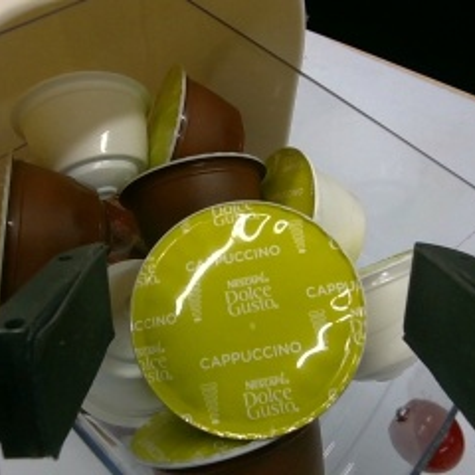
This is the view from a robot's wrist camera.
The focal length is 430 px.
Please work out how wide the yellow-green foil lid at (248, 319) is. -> 4.7 centimetres wide.
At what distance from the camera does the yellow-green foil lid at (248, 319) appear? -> The yellow-green foil lid at (248, 319) sits about 8.5 centimetres away.
